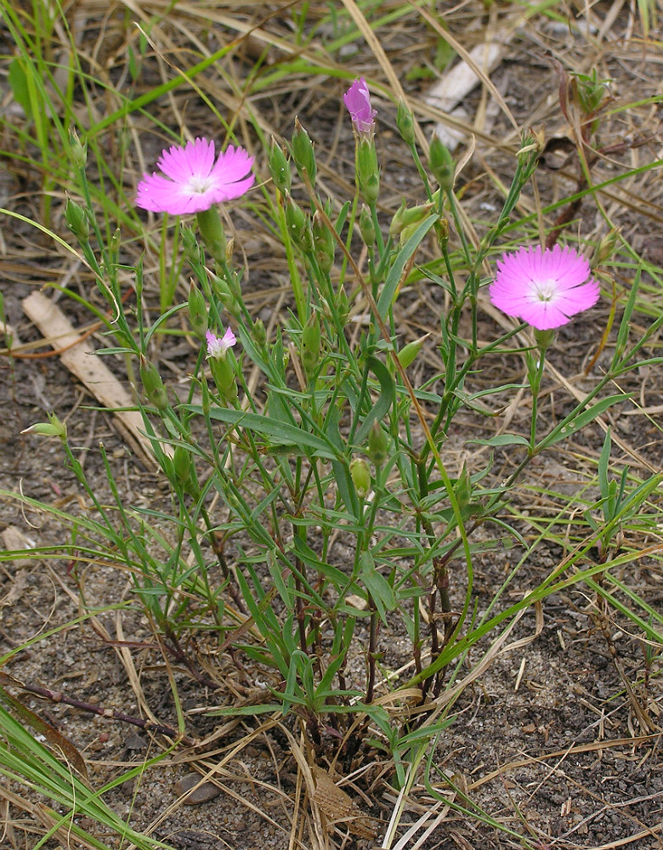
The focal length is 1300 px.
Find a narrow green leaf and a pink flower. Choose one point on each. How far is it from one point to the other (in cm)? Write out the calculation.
Narrow green leaf: at (401, 265), depth ≈ 31.3 cm
Pink flower: at (195, 178), depth ≈ 30.3 cm
Offset in the image plane ≈ 5.2 cm
Depth offset = 31.3 - 30.3 = 1.0 cm
Distance = sqrt(offset in the image plane^2 + depth offset^2) = sqrt(5.2^2 + 1.0^2) = 5.3 cm
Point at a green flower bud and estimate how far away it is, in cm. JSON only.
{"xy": [303, 153], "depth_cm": 31.2}
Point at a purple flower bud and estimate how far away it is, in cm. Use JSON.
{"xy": [360, 109], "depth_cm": 31.2}
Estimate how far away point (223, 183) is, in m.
0.293
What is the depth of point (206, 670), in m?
0.371
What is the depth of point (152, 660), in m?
0.390
